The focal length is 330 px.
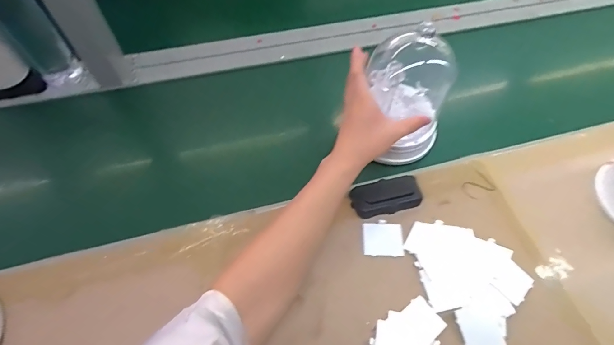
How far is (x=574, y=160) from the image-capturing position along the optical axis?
1.931ft

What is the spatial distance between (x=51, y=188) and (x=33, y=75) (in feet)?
1.261

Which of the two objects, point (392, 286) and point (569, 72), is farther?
point (569, 72)

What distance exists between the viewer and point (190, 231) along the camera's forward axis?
47.0cm

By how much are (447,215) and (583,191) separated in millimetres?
264

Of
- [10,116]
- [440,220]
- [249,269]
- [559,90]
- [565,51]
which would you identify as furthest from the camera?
[559,90]

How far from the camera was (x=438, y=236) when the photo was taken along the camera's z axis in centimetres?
47.9

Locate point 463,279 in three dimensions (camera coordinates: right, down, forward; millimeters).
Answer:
(210, 143, 445)

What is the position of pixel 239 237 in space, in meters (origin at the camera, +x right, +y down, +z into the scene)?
(-0.098, 0.094, 0.481)

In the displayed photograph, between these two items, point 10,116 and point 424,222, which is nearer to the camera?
point 424,222

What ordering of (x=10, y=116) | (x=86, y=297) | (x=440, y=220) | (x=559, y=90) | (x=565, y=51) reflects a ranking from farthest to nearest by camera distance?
(x=559, y=90) → (x=565, y=51) → (x=10, y=116) → (x=440, y=220) → (x=86, y=297)

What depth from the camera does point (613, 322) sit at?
1.506ft

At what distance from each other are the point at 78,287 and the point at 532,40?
1.348 metres

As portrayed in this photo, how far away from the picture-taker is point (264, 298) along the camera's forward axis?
38.9cm

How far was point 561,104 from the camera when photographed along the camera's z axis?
1281mm

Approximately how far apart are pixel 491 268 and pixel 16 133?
0.840 m

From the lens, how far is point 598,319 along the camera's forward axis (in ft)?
1.518

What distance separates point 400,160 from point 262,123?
425 mm

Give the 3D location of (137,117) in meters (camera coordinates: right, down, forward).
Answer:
(-0.373, -0.121, 0.732)

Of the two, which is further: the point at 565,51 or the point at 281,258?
the point at 565,51

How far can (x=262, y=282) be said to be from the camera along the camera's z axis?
391mm

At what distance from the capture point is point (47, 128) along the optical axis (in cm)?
64.8

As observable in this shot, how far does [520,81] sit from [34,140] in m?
1.462
